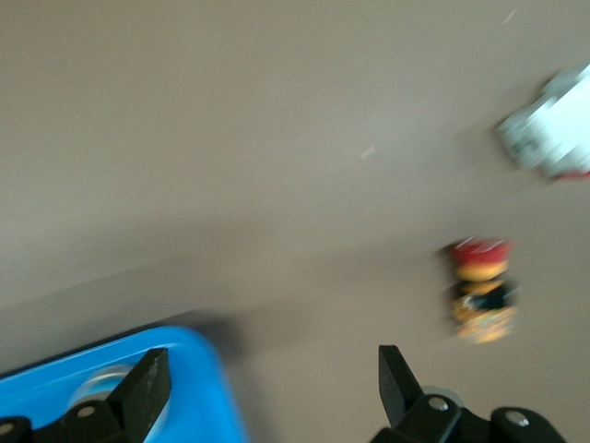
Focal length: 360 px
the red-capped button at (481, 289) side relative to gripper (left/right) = right
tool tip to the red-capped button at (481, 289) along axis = 11.7 cm
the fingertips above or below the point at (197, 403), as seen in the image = above
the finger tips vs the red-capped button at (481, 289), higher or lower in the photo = lower
